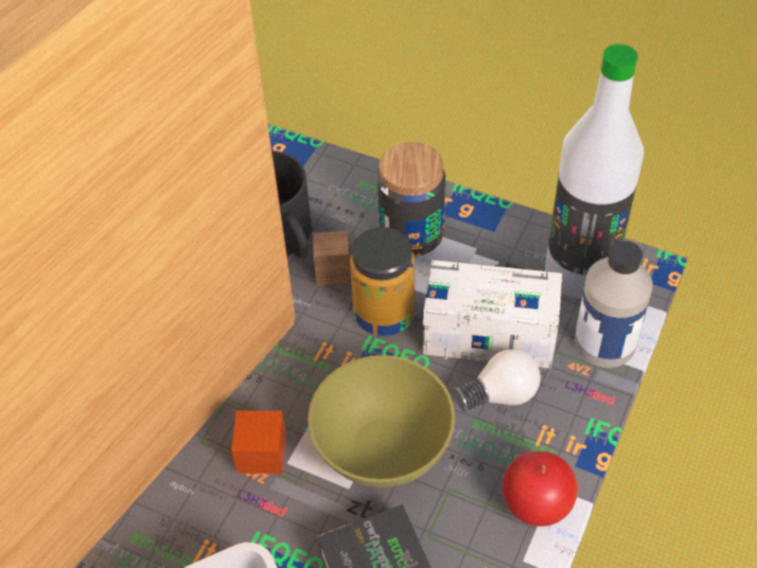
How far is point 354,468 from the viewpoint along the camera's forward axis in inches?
42.04

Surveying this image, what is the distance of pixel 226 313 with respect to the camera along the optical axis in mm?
1047

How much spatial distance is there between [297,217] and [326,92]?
4.103 ft

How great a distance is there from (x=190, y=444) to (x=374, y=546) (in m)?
0.222

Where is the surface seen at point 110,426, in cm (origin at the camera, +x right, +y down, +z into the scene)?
(-22.9, 12.2, 96.4)

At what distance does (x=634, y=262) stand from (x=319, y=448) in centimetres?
33.6

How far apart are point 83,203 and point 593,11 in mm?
1964

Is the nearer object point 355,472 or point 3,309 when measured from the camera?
point 3,309

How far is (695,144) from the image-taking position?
2.286m

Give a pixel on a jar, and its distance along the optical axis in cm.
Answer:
(413,194), 115.1 cm

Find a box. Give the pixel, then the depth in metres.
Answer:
(490, 311), 1.090 metres

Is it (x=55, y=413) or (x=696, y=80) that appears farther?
(x=696, y=80)

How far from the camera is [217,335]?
1051 millimetres

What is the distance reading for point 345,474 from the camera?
1013 mm

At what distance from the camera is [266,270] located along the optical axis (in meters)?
1.075

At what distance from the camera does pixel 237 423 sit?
3.478ft

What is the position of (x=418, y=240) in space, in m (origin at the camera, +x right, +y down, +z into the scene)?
(0.043, -0.046, 1.206)

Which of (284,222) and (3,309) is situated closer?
(3,309)

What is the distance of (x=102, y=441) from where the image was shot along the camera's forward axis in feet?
3.164
